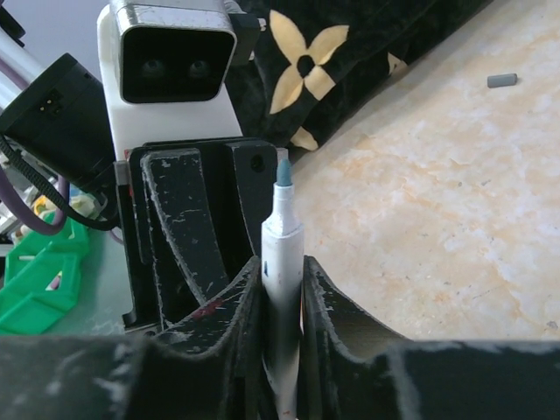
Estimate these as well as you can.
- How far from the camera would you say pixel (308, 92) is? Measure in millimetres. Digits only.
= 516
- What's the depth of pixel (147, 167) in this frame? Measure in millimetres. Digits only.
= 145
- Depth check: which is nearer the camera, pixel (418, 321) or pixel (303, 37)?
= pixel (418, 321)
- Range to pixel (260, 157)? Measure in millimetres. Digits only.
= 164
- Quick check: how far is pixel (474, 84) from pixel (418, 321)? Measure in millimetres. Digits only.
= 315
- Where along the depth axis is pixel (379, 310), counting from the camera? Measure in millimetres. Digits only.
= 363
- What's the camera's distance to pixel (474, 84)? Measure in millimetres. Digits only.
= 466
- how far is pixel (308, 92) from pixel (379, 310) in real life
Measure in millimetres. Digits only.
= 305
